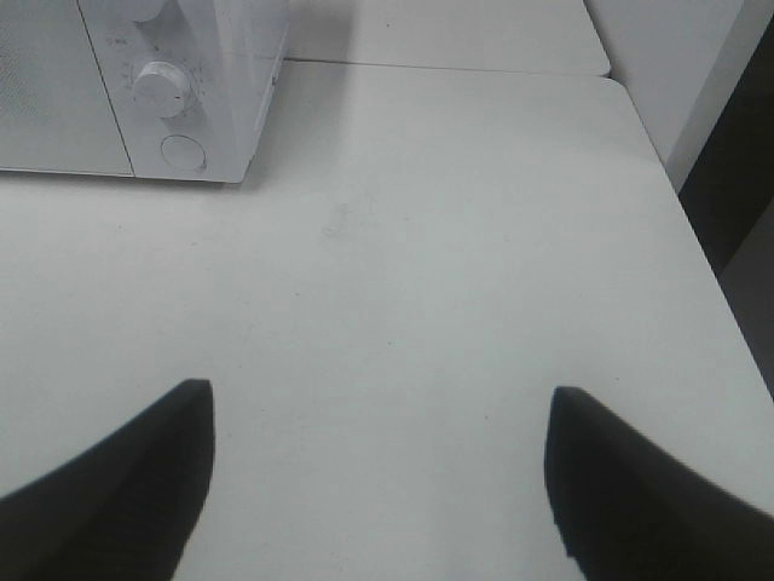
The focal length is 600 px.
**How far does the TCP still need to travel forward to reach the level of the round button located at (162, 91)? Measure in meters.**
Only counting the approach direction, the round button located at (162, 91) is forward of the fingertip plane by 0.363m.

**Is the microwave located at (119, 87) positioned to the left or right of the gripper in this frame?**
Aligning the TCP with the microwave located at (119, 87) requires a shift to the left.

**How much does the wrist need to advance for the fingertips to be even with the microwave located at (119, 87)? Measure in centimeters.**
In the gripper's forward direction, the gap from the tips to the microwave located at (119, 87) measures 38.2cm.

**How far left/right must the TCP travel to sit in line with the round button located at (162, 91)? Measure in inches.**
The left/right gap between the gripper fingers and the round button located at (162, 91) measures 6.1in to the left.

